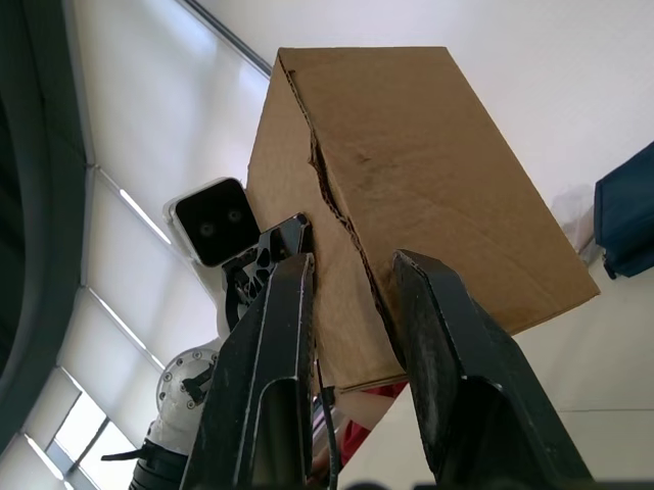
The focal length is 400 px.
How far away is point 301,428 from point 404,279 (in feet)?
0.126

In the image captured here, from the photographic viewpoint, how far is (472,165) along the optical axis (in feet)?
0.437

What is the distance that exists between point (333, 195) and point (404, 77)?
0.060 meters

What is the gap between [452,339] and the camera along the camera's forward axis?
6.4 centimetres

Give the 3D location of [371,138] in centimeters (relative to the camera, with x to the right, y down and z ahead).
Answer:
(1.4, -3.3, 12.4)

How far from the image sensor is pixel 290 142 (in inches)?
5.34

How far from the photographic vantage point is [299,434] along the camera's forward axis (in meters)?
0.063

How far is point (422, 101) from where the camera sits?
14.0 centimetres

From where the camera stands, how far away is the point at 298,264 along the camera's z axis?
8.8cm

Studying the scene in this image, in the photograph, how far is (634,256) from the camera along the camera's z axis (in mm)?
425

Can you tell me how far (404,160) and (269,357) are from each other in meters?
0.082

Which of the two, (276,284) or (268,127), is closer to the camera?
(276,284)

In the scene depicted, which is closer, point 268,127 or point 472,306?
point 472,306

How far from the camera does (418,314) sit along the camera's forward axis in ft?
0.254

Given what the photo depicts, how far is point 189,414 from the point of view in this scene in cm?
27.7

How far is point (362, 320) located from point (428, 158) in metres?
0.057

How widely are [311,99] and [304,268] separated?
6.1cm

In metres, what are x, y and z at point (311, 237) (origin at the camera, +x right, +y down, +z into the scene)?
(-0.005, -0.002, 0.132)

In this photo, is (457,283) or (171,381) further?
(171,381)

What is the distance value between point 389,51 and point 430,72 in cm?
1.8

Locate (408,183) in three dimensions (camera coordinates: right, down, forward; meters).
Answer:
(0.024, -0.018, 0.120)

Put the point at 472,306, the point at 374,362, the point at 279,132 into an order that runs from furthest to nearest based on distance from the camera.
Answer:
the point at 279,132, the point at 374,362, the point at 472,306

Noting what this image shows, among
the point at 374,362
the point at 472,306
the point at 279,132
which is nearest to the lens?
the point at 472,306
